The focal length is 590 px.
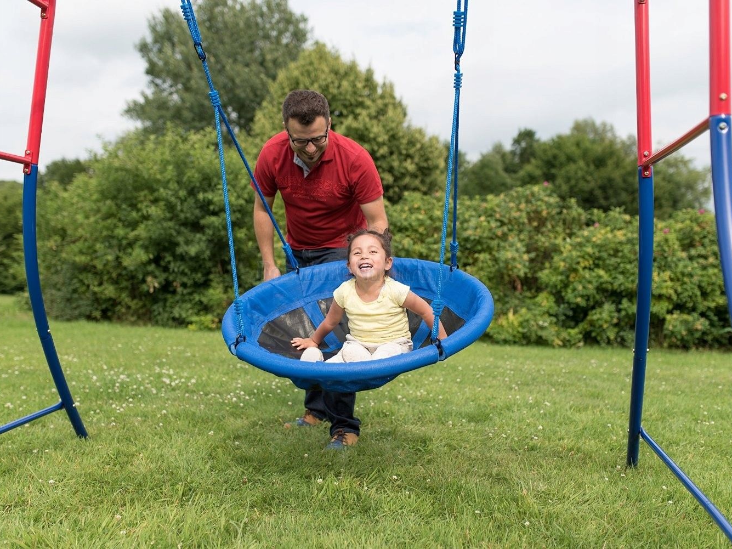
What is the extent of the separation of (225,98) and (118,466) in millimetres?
22230

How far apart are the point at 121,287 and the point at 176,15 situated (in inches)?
667

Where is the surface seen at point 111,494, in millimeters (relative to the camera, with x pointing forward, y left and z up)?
(2459, 1064, -922)

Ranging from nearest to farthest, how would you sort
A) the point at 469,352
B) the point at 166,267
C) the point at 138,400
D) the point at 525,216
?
the point at 138,400 < the point at 469,352 < the point at 525,216 < the point at 166,267

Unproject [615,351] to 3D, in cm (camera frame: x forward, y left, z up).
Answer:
(748, -320, -98)

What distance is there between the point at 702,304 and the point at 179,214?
308 inches

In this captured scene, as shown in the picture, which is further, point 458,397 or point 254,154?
point 254,154

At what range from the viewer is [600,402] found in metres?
4.22

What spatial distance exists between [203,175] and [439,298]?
8208 millimetres

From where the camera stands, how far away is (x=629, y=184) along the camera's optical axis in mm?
23441

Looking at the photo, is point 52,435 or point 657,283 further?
point 657,283

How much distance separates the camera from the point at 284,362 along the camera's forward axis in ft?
6.88

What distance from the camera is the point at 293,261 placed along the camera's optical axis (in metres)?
3.22

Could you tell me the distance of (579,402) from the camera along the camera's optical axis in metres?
4.18

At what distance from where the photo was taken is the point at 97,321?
34.2 ft

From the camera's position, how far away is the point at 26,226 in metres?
2.70

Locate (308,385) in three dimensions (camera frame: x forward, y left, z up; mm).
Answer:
(2429, 236, -461)

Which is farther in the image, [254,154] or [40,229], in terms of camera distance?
[254,154]

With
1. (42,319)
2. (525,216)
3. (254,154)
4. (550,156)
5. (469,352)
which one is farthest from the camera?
(550,156)

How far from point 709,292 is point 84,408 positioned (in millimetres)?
7374

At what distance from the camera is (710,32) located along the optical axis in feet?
5.28

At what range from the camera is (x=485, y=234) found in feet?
27.4

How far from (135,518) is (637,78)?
2.68 m
